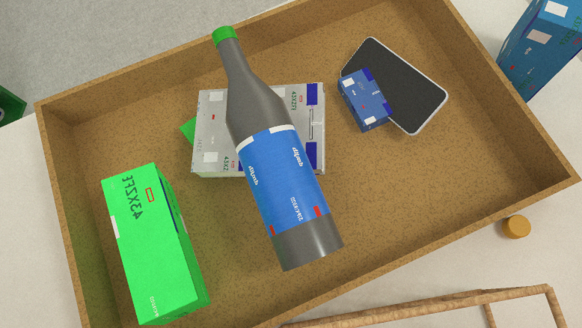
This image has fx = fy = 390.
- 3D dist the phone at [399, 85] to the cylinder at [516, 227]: 24.4 centimetres
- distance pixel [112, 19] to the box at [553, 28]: 193.7 centimetres
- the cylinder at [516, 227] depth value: 49.8 centimetres
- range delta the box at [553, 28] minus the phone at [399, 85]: -11.0 centimetres
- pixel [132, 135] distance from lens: 60.6 centimetres
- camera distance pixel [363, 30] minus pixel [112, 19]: -126.0 centimetres
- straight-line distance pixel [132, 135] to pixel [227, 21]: 138.8 centimetres
